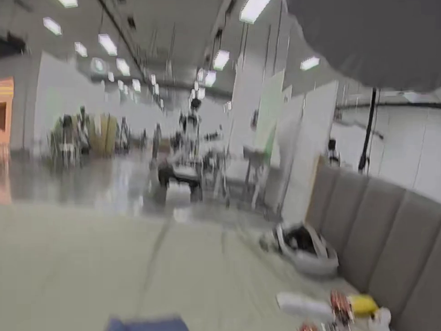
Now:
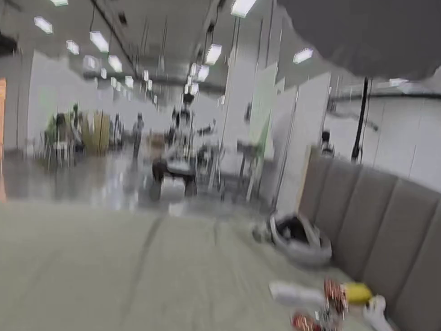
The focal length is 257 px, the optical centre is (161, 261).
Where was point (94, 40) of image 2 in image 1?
[102, 43]
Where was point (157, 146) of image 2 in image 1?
[163, 151]
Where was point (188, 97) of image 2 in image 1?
[195, 102]
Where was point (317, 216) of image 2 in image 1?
[324, 227]
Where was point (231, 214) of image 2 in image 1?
[237, 222]
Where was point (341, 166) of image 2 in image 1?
[349, 177]
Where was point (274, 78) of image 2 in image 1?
[281, 85]
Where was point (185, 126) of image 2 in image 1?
[191, 131]
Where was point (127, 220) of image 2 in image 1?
[133, 225]
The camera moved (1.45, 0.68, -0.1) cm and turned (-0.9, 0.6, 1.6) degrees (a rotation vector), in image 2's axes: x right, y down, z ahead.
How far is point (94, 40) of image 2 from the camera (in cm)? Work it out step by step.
Match in image 1: (102, 43)
Lens distortion: too large to triangulate
Estimated depth: about 533.2 cm
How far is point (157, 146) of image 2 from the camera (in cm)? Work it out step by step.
Match in image 1: (163, 151)
Lens distortion: too large to triangulate
Estimated depth: about 642.8 cm
